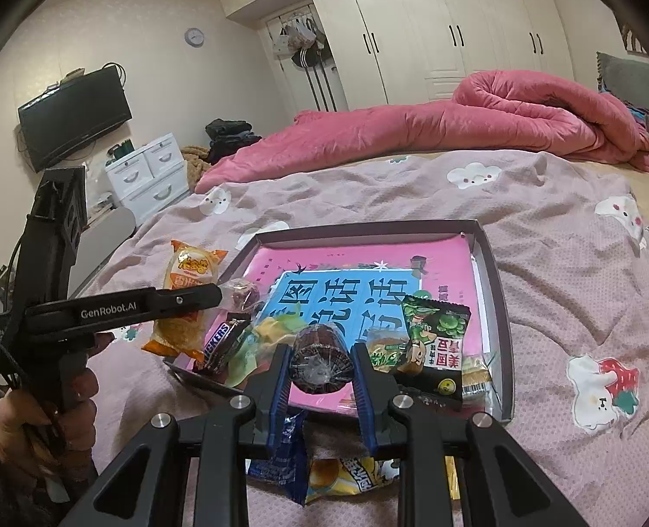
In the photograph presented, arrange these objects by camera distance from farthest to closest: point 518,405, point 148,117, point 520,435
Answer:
point 148,117, point 518,405, point 520,435

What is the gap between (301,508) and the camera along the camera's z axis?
120mm

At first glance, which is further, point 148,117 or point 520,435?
point 148,117

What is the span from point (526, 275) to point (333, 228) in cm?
23.9

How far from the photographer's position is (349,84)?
85.69 inches

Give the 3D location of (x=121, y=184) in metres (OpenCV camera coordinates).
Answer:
(-1.128, -0.466, 1.121)

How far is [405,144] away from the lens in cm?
64.9

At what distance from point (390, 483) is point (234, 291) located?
0.795 feet

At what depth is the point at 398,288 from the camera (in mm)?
262

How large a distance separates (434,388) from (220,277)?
10.75 inches

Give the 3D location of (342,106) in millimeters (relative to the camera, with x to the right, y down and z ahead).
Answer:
(222, -1962, 2903)

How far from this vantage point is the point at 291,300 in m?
0.292

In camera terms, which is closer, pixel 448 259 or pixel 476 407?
pixel 476 407

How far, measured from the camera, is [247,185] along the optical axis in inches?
22.89

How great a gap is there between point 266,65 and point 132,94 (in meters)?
1.999

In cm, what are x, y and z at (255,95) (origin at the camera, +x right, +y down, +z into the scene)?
(-79.1, -196.8, 257.1)

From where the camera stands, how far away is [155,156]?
51.39 inches

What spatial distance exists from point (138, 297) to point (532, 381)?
0.271m

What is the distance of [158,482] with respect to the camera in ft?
0.123

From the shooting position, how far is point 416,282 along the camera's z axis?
0.858 ft

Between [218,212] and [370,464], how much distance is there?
0.600m

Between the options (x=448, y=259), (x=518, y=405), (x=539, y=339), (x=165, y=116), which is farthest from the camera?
(x=165, y=116)

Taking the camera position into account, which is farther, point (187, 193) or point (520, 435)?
point (187, 193)
